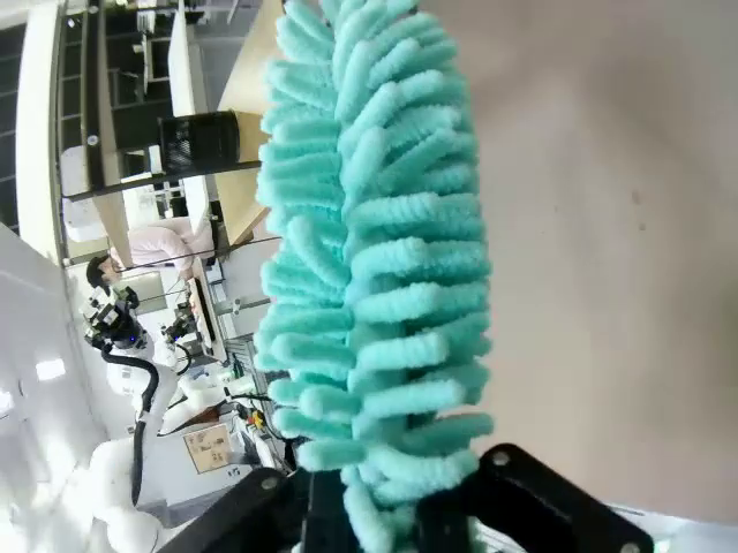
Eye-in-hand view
The depth at the surface at (629,247) is 276 mm.
In the real scene, the surface at (118,411) and the surface at (629,247) are separated by 6214 mm, point to point.
Measured from the camera, the surface at (118,411) is 4904 mm away.
In this image, the depth of the surface at (469,214) is roughly 112 mm.
Between the surface at (579,406) and the surface at (642,75), the one closer to the camera is the surface at (642,75).
The segment joining the surface at (469,214) and the surface at (63,370) has a length of 5334 mm.
Seen from the camera, the surface at (63,370) lies at a depth of 3885 mm.
